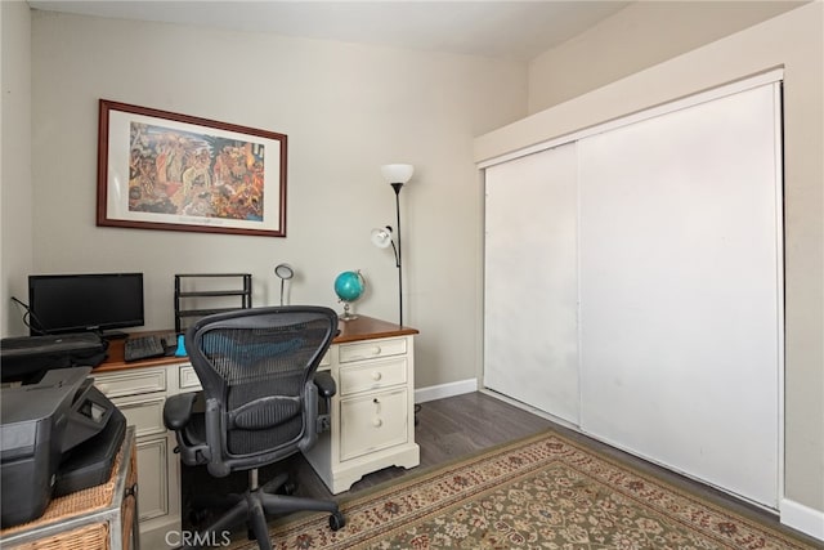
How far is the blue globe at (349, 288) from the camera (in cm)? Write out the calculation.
Opposite edges: (349, 270), (349, 302)
Real span ≈ 22.2 cm
Apparent span = 302 - 270 = 32 px
Focal length ≈ 390 px
Distance from the camera = focal length · real span / apparent span = 390 · 22.2 / 32 = 270.6 cm
